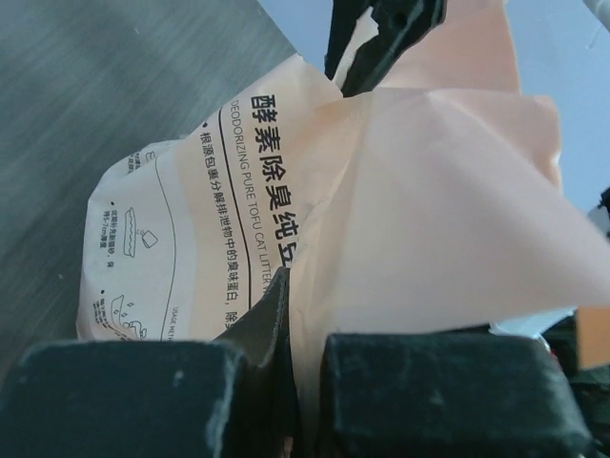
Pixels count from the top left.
Prompt: Which sits in front relative to the camera, the surface at (119, 127) or the surface at (6, 327)?
Response: the surface at (6, 327)

Prompt: For this image, determine the depth of the surface at (13, 362).
Response: 22.8 cm

Prompt: Distance of the surface at (291, 114) from the lens?
Response: 16.5 cm

Prompt: How far away from the viewer does the surface at (596, 79) sit?
Response: 51.4 cm

Prompt: Between the surface at (341, 315) and the surface at (278, 84), which is further from where the shot was taken?
Response: the surface at (278, 84)

Prompt: What's the length of the vector from the surface at (291, 114) to the surface at (596, 79)?
Response: 56.1 cm

